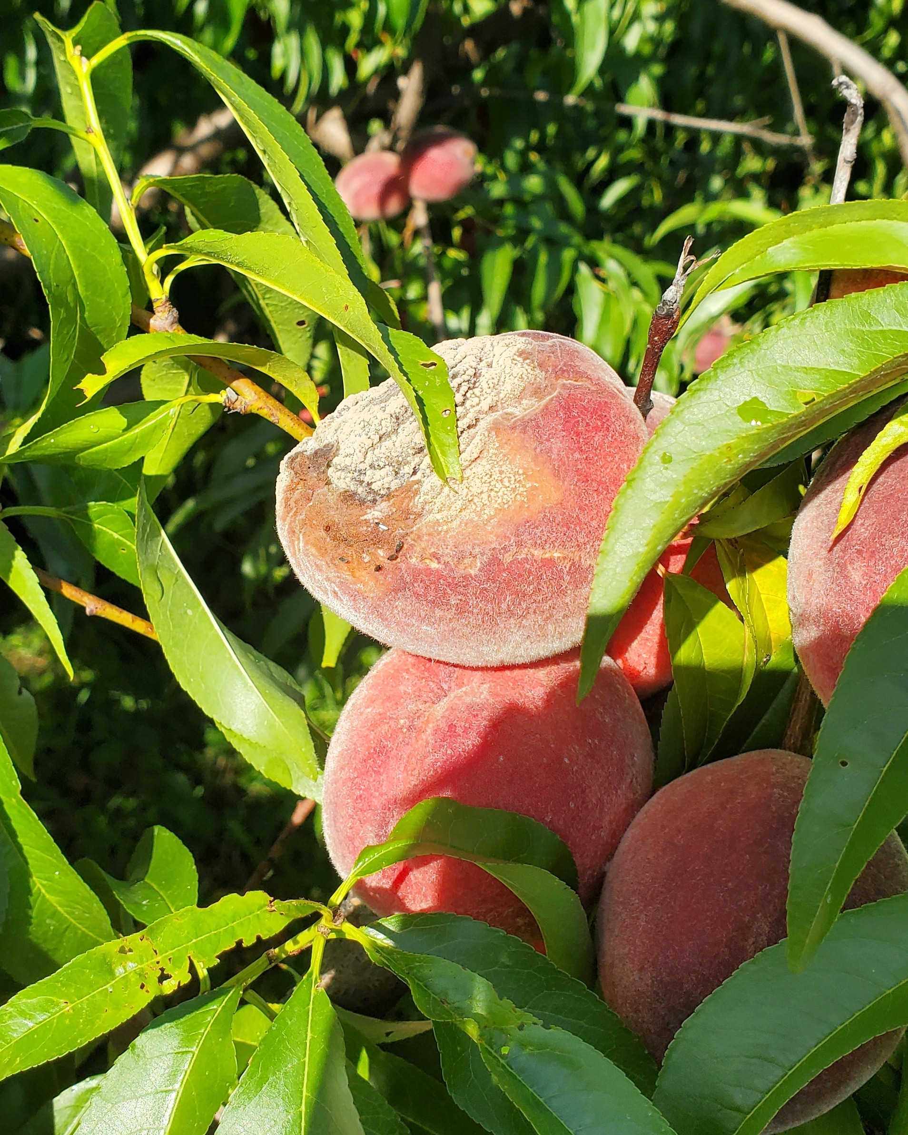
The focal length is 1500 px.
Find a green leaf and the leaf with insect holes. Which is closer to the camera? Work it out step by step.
Green leaf: at (225, 666), depth ≈ 30.5 cm
Leaf with insect holes: at (342, 314), depth ≈ 25.6 cm
Compare the depths: 25.6 < 30.5
Answer: leaf with insect holes
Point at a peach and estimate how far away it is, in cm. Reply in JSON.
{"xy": [475, 526], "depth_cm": 26.5}
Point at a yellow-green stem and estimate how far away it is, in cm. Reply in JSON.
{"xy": [109, 166], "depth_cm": 31.0}
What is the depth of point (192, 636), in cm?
30.6
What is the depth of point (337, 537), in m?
0.271
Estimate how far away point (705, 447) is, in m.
0.226
